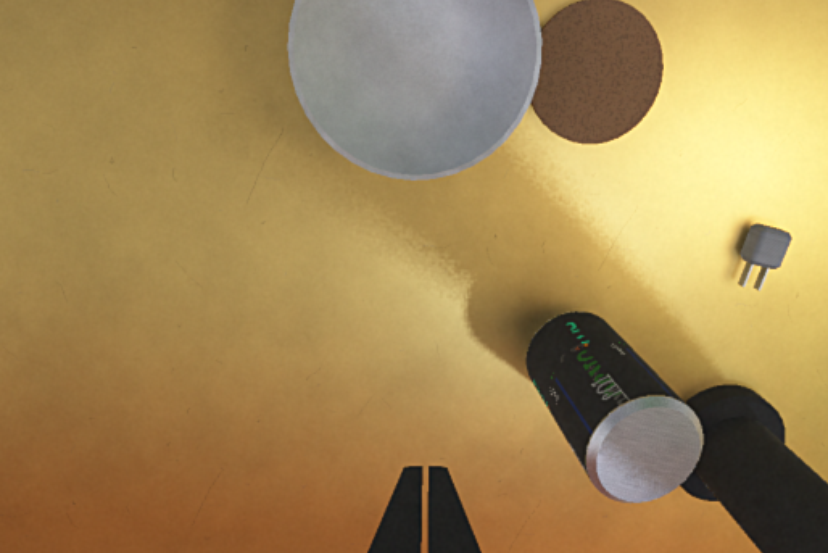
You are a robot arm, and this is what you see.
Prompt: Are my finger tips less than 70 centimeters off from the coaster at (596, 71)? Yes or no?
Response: yes

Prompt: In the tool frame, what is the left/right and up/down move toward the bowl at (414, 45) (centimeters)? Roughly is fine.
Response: left by 1 centimeter, up by 7 centimeters

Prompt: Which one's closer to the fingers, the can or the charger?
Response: the can

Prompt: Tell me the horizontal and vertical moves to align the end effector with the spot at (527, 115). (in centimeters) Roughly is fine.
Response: right by 6 centimeters, up by 3 centimeters

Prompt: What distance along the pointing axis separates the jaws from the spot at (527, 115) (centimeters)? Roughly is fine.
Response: about 31 centimeters

